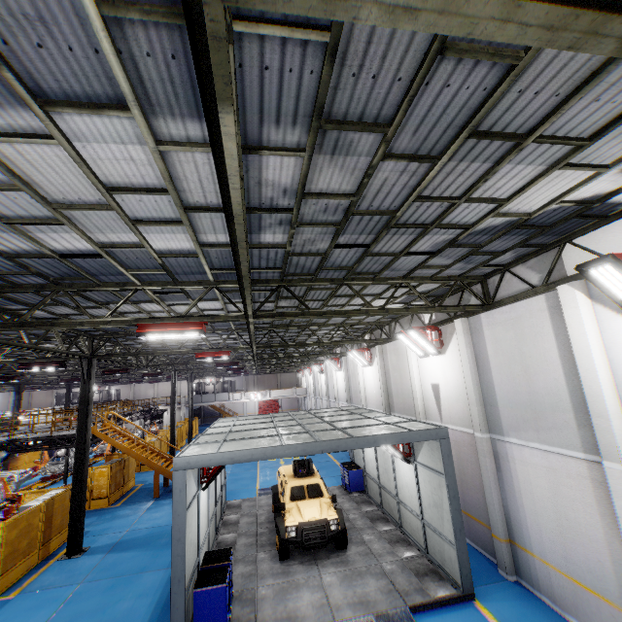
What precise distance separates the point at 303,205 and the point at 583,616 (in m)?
11.4

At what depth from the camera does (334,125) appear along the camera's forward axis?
3604 millimetres

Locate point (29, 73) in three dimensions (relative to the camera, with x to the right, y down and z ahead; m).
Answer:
(-2.57, -2.17, 2.84)

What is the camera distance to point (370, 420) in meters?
12.6

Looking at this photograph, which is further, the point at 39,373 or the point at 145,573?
the point at 39,373

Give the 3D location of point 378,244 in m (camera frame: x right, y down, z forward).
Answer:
(1.55, -1.53, 7.15)

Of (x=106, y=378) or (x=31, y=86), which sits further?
(x=106, y=378)

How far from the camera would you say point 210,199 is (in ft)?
16.3

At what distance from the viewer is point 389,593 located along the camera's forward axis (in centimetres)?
883

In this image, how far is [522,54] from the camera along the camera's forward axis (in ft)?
9.71

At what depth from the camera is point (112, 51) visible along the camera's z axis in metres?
2.64

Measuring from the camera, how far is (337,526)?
11055mm

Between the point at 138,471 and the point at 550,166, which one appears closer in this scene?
the point at 550,166

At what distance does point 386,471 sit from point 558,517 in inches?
269

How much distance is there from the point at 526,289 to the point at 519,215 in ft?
11.0

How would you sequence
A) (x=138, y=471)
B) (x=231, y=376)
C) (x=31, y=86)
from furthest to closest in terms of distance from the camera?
1. (x=231, y=376)
2. (x=138, y=471)
3. (x=31, y=86)

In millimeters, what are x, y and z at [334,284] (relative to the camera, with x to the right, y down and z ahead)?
(714, -802, 9328)

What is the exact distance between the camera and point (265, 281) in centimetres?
893

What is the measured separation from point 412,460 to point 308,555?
16.4ft

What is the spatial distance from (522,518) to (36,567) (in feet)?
57.5

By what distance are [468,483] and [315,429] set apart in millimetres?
5879

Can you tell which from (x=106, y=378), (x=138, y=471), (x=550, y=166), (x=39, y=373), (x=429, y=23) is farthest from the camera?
(x=106, y=378)

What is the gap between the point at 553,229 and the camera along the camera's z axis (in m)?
7.09
